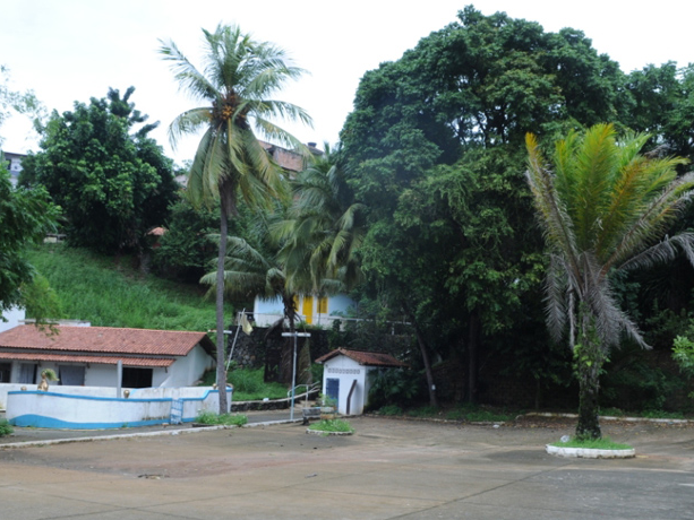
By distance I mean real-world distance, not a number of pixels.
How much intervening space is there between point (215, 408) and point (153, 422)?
109 inches

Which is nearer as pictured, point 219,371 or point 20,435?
point 20,435

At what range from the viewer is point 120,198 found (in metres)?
45.9

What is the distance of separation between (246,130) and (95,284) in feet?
86.2

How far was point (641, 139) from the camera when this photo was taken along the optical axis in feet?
52.0

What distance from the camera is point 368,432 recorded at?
22.6 m

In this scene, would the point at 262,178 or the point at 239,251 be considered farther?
the point at 239,251

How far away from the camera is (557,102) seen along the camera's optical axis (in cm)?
2434

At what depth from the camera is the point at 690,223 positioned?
28.9 metres

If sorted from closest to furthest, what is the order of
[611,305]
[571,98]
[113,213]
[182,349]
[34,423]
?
[611,305], [34,423], [571,98], [182,349], [113,213]

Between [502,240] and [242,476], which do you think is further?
[502,240]

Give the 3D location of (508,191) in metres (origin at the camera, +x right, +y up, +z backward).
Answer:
(5.22, 2.21, -23.84)

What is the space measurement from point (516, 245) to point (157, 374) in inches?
632

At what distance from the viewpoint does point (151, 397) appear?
2551cm

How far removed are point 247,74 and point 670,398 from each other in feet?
60.3

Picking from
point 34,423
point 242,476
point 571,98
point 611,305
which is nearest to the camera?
point 242,476

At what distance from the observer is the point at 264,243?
125ft

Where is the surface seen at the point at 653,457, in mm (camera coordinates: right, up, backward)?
(6504, -4188, -15601)

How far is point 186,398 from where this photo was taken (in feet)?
79.9

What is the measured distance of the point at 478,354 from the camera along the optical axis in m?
29.0

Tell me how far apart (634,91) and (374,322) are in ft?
49.9

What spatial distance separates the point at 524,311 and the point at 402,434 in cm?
681

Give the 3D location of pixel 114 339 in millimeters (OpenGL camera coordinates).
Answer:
(-9709, -3342, -31318)
